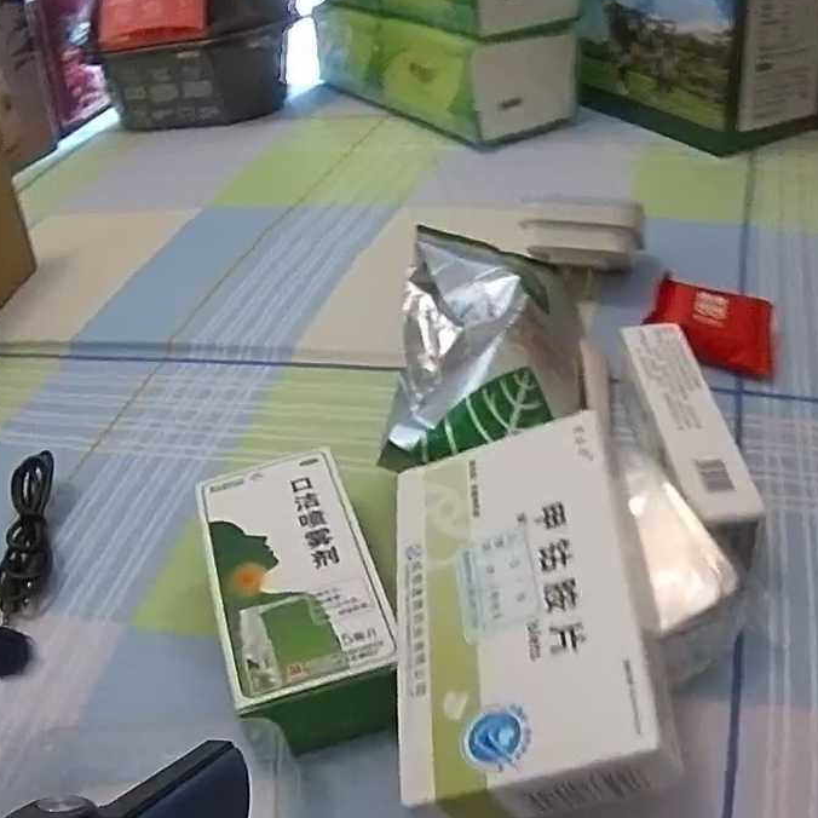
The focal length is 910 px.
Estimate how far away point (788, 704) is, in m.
0.291
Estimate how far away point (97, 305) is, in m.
0.491
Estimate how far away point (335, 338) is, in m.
0.452
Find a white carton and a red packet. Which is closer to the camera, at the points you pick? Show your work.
White carton: pixel (533, 703), depth ≈ 23.7 cm
Red packet: pixel (727, 327), depth ≈ 41.5 cm
Comparison: 23.7 < 41.5
Answer: white carton
